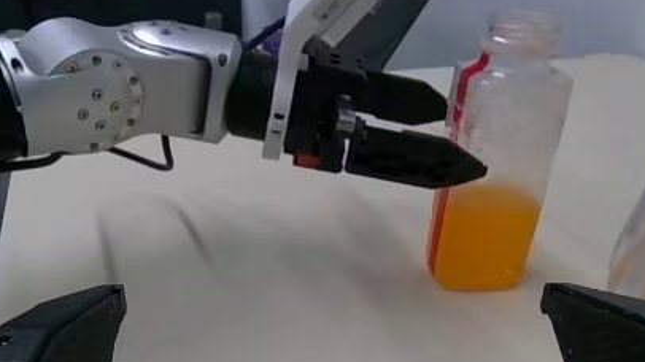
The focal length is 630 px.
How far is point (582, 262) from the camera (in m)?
0.384
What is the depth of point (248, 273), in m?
0.387
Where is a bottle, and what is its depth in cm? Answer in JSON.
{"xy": [510, 97], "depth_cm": 31.0}
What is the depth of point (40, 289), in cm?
37.3
